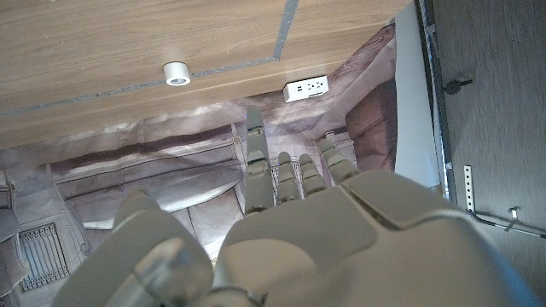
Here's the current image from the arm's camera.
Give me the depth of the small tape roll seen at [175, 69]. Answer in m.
0.330
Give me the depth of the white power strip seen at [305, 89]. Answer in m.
0.627
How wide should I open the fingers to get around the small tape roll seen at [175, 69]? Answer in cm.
3.8
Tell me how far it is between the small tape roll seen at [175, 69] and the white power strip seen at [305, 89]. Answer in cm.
41.7
